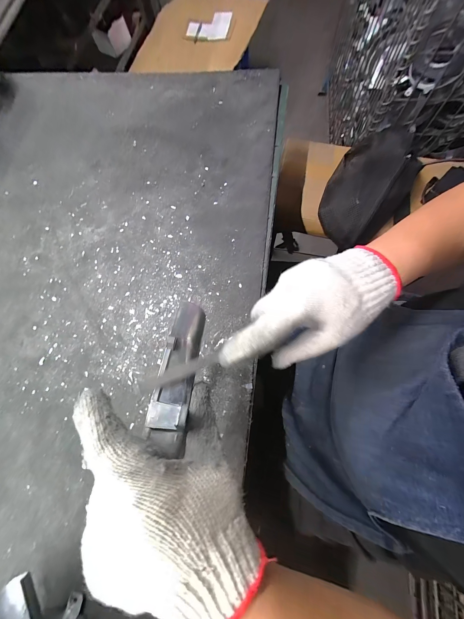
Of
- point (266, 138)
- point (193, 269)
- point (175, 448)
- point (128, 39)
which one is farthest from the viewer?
point (128, 39)

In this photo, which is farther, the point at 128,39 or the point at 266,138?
the point at 128,39

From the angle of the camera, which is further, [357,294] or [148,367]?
[148,367]

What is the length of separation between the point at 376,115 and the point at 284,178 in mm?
439

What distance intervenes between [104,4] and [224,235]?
4.238 ft

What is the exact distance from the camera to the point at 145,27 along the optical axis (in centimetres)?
120.0

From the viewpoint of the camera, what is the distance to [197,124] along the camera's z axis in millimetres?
466

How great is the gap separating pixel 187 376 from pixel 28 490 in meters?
0.313

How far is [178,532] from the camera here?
5.44 inches

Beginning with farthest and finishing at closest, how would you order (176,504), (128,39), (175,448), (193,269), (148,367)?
1. (128,39)
2. (193,269)
3. (148,367)
4. (175,448)
5. (176,504)

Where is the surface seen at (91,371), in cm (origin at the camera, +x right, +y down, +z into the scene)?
(-20.6, 9.1, 35.7)

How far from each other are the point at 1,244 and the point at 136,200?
24.5 centimetres

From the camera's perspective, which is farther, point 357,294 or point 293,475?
point 293,475

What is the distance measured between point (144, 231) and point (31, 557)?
18.10 inches

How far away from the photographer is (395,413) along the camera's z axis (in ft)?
0.813

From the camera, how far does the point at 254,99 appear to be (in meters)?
0.460

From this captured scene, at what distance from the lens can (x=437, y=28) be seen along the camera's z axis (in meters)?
0.550

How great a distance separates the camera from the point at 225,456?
31.3 centimetres

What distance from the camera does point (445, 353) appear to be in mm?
184

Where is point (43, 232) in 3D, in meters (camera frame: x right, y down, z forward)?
(-0.329, -0.133, 0.425)

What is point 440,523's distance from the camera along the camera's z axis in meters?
0.189

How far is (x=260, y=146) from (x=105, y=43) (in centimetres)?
119.0

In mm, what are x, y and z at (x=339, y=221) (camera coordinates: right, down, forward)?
(216, -177, 490)
